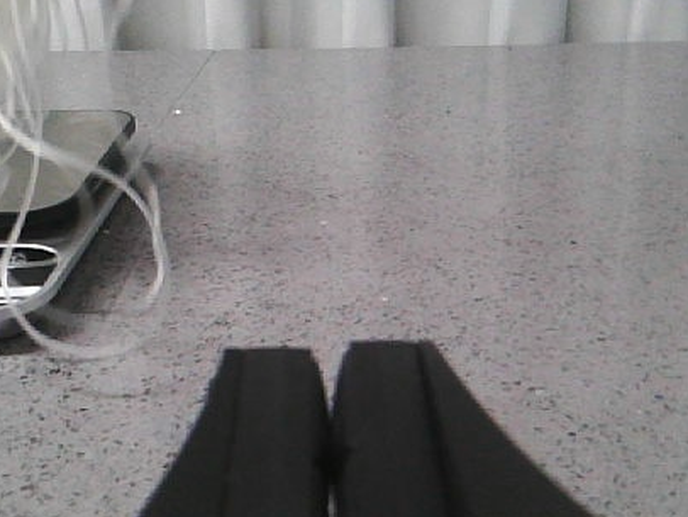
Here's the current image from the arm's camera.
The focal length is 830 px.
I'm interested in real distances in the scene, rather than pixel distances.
[request] The spot at pixel x=16, y=351 from the spot at pixel x=348, y=438, distance? Tell me briefly.
[reply] It comes to 0.26 m.
[request] The spot at pixel x=204, y=500 from the spot at pixel x=338, y=417, distance? Tell me briefly.
[reply] It comes to 0.02 m.
[request] The spot at pixel x=295, y=55 from the spot at pixel x=361, y=433, distance? Tell me briefly.
[reply] It comes to 0.69 m.
[request] Who's farther from the camera here, the spot at pixel x=16, y=351 or the spot at pixel x=338, y=417? Tell me briefly.
[reply] That's the spot at pixel x=16, y=351.
